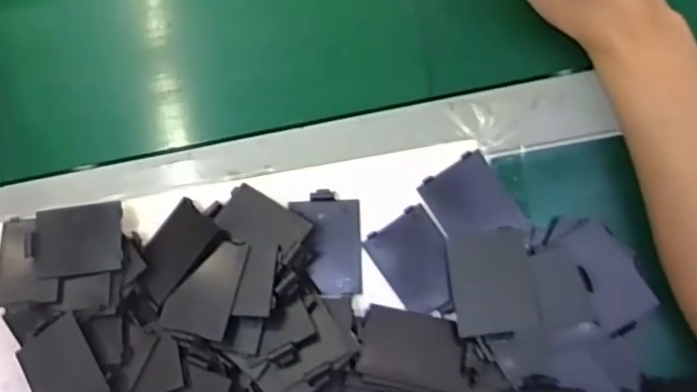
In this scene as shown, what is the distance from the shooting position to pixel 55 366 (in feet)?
1.227

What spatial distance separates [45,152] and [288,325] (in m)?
0.224

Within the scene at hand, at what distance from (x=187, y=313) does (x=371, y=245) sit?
12.2 cm

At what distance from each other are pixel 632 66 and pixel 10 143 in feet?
1.329

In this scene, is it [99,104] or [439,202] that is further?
[99,104]

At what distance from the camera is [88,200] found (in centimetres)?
41.7

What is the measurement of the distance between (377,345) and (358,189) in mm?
98

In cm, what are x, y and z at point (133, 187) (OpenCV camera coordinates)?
(-14.3, -0.6, 41.9)

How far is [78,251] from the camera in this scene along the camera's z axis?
1.325 ft

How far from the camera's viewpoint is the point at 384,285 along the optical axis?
1.330ft

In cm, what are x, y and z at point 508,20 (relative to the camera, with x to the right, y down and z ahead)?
(11.0, -12.2, 46.7)

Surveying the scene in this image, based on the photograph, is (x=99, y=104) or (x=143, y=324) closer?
(x=143, y=324)

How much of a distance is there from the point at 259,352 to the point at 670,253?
9.51 inches

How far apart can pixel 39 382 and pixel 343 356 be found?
0.187 m

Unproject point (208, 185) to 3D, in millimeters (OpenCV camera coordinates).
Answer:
(-92, -7, 416)

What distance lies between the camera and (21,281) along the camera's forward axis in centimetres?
40.0

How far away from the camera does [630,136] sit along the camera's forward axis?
1.279 ft

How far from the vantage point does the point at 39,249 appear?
40.7cm

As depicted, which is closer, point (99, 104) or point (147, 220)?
point (147, 220)

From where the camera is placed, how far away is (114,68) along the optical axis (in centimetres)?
49.0

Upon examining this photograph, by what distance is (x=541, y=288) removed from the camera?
15.22 inches
